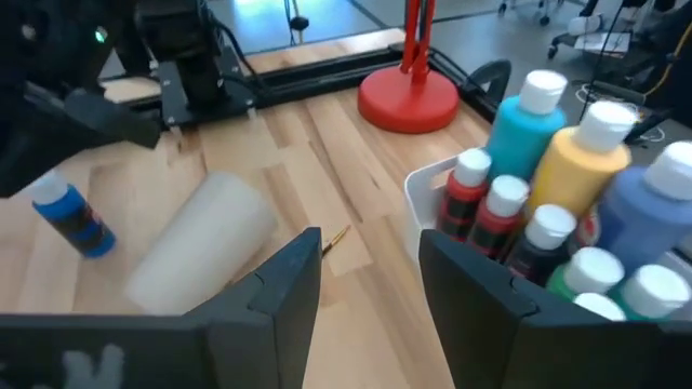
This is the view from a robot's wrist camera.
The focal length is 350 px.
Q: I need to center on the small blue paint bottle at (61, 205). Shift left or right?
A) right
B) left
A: B
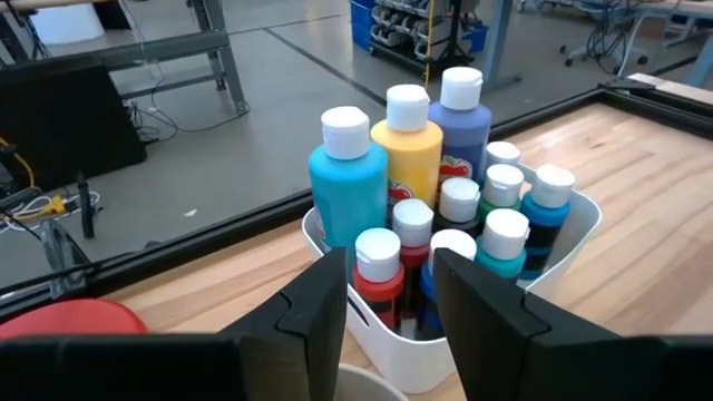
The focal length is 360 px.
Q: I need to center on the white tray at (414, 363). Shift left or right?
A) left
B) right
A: B
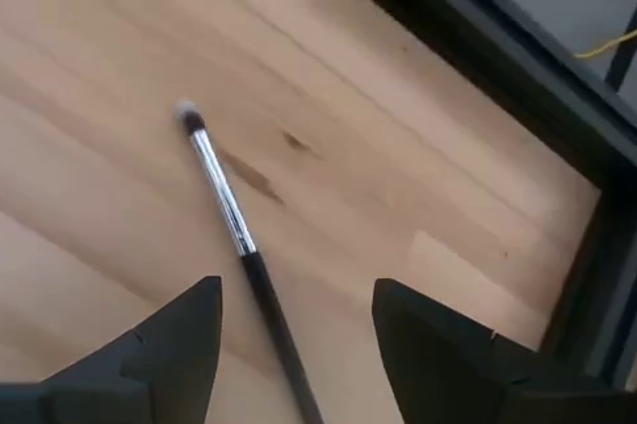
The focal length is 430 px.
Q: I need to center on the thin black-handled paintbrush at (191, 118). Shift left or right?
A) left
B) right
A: A
